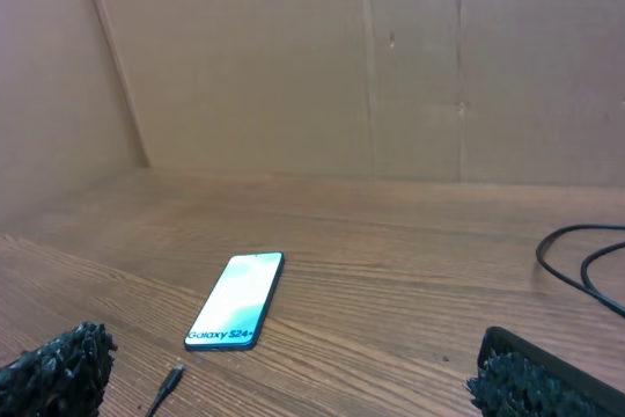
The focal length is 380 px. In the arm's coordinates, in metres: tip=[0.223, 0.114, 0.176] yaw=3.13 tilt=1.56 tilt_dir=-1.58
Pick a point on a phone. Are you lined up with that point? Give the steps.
Phone: at (226, 328)
Spot straight below the gripper: below the picture
Gap right in the picture ≈ -0.109 m
Gap up in the picture ≈ 0.218 m
Picture right, in the arm's axes = (cos(yaw), sin(yaw)) = (cos(3.13), sin(3.13)) = (-1.000, 0.012)
Picture up, in the arm's axes = (-sin(yaw), cos(yaw)) = (-0.012, -1.000)
Move = gap right × picture right + gap up × picture up = -0.109 × (-1.000, 0.012) + 0.218 × (-0.012, -1.000) = (0.106, -0.219) m
Goal = tip + move = (0.223, 0.114) + (0.106, -0.219) = (0.329, -0.105) m
Length of the move = √(0.106² + (-0.219)²) = 0.243 m
Lined up (within 0.02 m)? 0.243 ≥ 0.02, so no
